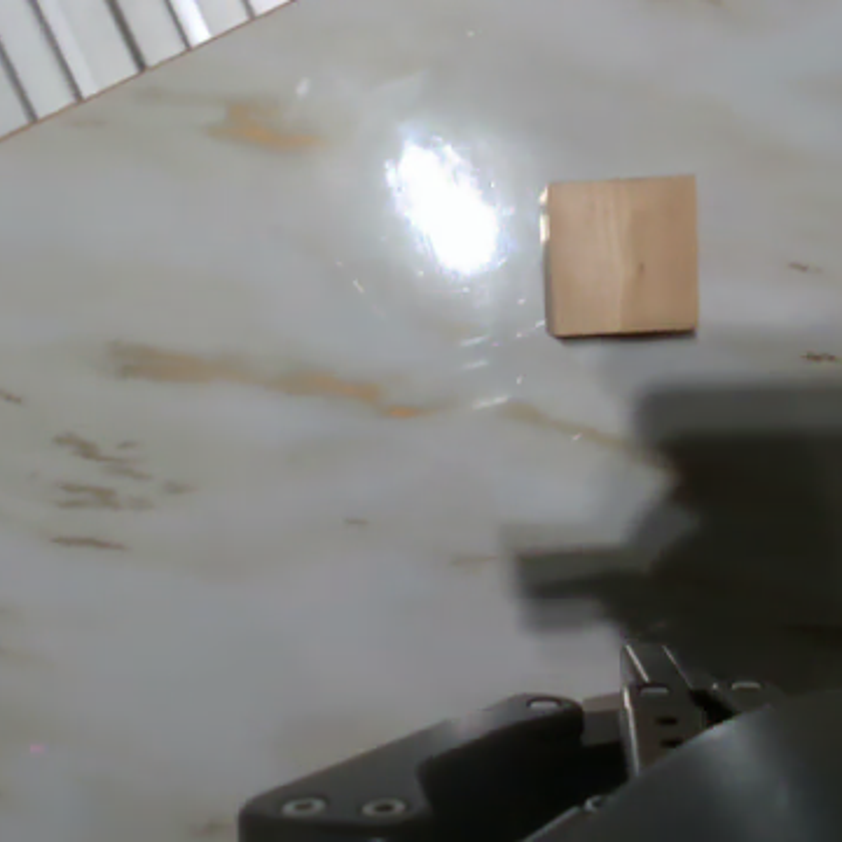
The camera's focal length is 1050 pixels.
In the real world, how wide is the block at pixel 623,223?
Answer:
4.9 centimetres
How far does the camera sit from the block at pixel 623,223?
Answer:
34.5 centimetres
